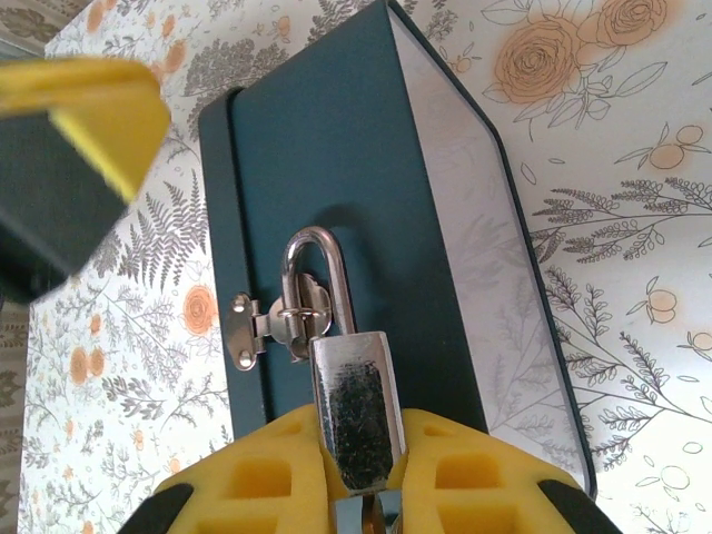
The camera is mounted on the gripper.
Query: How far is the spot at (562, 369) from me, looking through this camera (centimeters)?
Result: 19.1 cm
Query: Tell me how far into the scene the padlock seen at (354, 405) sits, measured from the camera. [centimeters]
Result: 7.3 cm
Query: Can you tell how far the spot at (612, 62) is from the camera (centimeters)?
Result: 19.4 cm
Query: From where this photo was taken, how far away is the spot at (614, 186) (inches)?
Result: 7.5 in
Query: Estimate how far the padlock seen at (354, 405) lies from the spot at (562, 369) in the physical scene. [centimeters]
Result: 15.0 cm
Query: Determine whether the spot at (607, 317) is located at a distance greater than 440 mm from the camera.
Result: no
